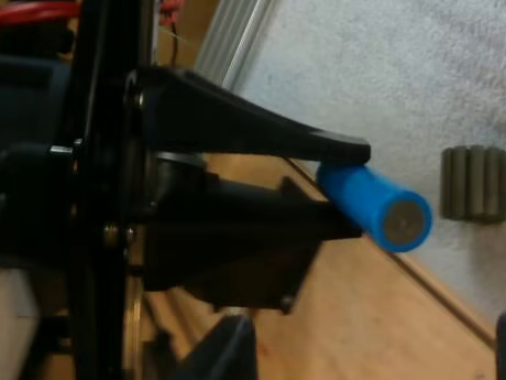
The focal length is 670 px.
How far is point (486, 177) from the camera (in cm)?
38.7
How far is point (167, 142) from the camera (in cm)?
20.3
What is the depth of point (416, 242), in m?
0.195
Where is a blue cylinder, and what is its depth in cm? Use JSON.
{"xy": [389, 212], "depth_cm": 19.0}
